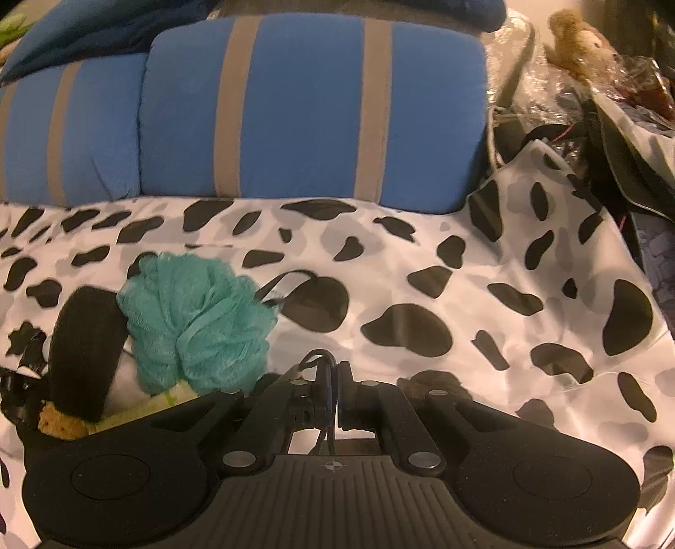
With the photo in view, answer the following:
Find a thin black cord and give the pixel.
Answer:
[331, 365]

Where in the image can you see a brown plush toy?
(582, 42)

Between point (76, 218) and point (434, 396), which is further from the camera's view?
point (76, 218)

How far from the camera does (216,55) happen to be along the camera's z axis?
0.370 meters

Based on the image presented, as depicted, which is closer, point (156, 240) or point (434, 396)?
point (434, 396)

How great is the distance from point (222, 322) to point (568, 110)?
1.969ft

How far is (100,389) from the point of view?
0.180 meters

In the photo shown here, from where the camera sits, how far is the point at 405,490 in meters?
0.048

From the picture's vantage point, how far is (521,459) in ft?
0.170

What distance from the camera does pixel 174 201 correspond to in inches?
18.58

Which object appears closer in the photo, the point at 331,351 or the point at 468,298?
the point at 331,351

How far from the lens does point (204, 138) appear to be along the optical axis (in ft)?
1.403

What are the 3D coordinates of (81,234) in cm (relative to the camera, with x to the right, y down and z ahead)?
(-39.3, -9.4, 37.4)

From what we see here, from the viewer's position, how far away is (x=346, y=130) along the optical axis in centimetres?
42.2

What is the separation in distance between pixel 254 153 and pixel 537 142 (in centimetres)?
42.2

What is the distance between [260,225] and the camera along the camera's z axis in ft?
1.403

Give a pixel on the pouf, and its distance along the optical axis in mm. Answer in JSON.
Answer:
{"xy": [198, 325], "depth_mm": 204}

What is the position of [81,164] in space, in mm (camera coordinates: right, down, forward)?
(-470, -243, 413)

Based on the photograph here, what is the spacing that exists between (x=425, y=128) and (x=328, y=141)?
15.0 centimetres

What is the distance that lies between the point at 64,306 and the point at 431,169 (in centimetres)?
49.3
